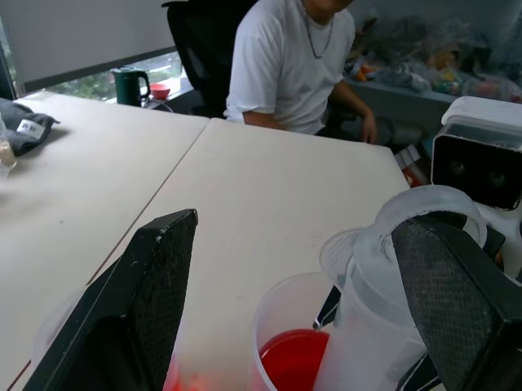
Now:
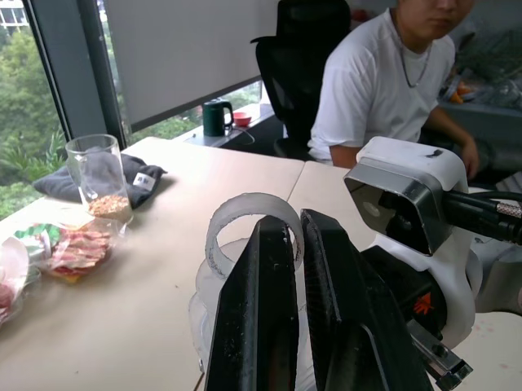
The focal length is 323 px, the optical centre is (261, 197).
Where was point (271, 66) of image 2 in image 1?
[184, 33]
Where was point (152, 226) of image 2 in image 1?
[39, 171]
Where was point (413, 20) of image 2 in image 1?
out of view
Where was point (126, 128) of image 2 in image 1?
[19, 87]
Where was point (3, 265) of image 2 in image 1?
out of view
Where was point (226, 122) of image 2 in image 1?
[142, 93]
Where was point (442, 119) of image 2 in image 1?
[347, 93]
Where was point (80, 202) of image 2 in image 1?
out of view
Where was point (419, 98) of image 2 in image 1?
[325, 69]
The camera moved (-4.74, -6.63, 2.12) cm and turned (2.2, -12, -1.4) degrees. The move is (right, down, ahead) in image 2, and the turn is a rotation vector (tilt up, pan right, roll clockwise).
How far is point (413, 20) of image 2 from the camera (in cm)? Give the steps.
In image 1: out of view, so can't triangulate
Estimated depth ≈ 79.2 cm
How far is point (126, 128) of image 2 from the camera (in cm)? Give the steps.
In image 1: (19, 87)
Lens distortion: too large to triangulate
Estimated depth ≈ 93.6 cm
